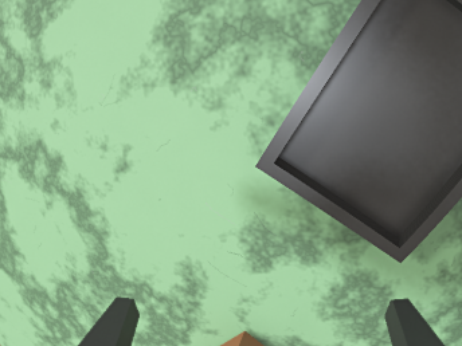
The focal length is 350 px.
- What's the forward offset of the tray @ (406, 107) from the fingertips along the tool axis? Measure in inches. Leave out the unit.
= 3.1
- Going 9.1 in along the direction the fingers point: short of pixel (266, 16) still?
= no
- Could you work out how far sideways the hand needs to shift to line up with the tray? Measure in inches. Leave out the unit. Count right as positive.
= 2.7
